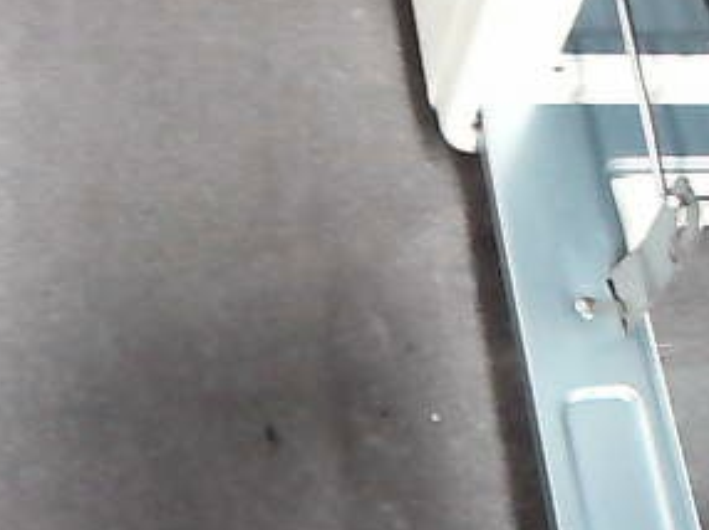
Figure out whether the point at [343, 144] or the point at [539, 387] is nearer the camera. Answer in JSON.
=> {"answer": "point at [539, 387]"}
ok so the point at [539, 164] and the point at [38, 6], which one is further away from the camera in this shot
Answer in JSON.
=> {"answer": "point at [38, 6]"}
Say the depth of the table at [55, 201]. Give it in cm. Answer in JSON.
=> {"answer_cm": 30.4}
In this picture, how far from the camera is the point at [167, 177]? Give it in cm. Answer in JSON.
=> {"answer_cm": 31.1}
Please give distance of the table at [55, 201] from the point at [291, 494]. Give it in cm. Answer in JSON.
=> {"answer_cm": 9.9}
the depth at the point at [26, 313]? Give it in cm. Answer in JSON.
=> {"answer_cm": 28.8}
is the camera less than 10 centimetres away from the point at [291, 494]
Answer in JSON.
=> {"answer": false}
